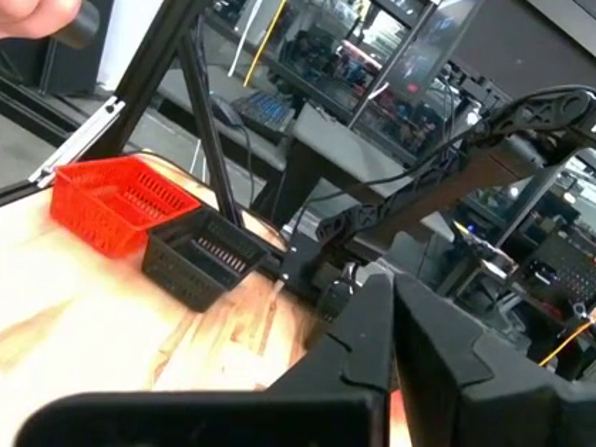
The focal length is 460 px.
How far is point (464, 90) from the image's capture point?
136.5 centimetres

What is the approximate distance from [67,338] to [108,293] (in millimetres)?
75

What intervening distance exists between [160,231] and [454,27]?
0.864 meters

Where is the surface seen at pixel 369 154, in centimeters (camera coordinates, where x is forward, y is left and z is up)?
(131.1, -20.7, 19.9)

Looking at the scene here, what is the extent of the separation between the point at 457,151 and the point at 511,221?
3.321 m

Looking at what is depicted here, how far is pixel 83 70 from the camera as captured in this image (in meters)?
2.880

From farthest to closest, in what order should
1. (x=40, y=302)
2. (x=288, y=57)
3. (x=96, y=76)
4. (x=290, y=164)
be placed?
(x=288, y=57)
(x=96, y=76)
(x=290, y=164)
(x=40, y=302)

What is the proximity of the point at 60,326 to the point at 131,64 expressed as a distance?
36.1 centimetres

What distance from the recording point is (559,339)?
237.4cm

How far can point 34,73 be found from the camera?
2643mm

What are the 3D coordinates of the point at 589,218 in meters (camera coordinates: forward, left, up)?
(3.406, -2.309, 0.039)

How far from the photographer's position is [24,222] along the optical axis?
0.501 m

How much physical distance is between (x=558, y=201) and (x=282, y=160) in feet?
10.347

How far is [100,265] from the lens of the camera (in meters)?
0.508

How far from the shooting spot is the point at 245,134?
1038mm

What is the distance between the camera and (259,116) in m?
1.148

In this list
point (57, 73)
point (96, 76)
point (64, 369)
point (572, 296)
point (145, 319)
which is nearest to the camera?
point (64, 369)

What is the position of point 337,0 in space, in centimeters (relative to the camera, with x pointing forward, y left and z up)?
(325.4, -29.0, 159.5)

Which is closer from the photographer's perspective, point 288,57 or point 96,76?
point 96,76

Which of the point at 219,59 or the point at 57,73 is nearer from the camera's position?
the point at 57,73

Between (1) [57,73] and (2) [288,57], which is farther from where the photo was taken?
(2) [288,57]

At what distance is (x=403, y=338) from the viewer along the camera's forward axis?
8.7cm

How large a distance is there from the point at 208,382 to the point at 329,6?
3323 mm
